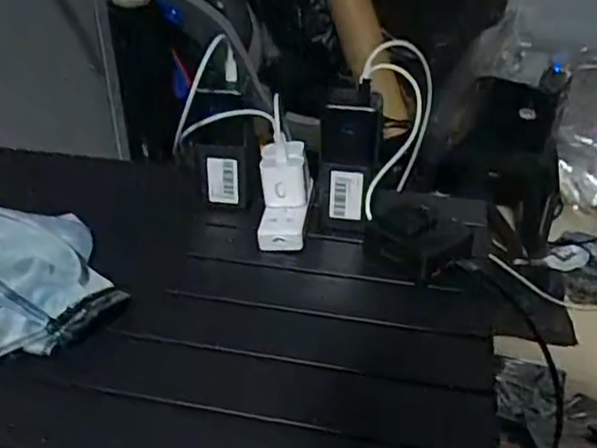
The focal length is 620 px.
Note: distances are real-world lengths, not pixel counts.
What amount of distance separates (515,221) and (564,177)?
171 mm

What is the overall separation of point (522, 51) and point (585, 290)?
0.52 m

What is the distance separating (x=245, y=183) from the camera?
2.133 feet

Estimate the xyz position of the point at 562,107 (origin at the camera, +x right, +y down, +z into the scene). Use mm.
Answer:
(577, -254, 1348)

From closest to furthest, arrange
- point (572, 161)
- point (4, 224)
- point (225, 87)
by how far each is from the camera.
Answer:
point (4, 224) < point (225, 87) < point (572, 161)

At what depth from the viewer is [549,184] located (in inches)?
55.96

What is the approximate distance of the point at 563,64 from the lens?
1276mm

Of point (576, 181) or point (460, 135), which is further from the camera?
point (576, 181)

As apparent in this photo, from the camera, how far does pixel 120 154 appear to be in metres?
1.35

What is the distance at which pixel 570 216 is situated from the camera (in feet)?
4.72

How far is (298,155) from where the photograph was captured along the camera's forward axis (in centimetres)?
61.1

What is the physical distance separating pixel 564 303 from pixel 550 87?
0.44 metres

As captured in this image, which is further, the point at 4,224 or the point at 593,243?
the point at 593,243

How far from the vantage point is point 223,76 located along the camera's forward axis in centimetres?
60.3

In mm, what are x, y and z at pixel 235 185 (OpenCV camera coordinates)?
(-65, -40, 635)

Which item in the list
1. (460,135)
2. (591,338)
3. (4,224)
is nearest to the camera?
(4,224)

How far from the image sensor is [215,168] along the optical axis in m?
0.63

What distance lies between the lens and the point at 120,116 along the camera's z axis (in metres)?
1.32

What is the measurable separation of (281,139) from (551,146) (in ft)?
3.23

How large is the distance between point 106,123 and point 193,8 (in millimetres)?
317

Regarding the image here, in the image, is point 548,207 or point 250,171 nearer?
point 250,171

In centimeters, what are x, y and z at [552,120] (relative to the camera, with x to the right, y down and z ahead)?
(55.9, -22.6, 135.5)

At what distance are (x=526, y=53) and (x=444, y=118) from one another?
0.916 ft
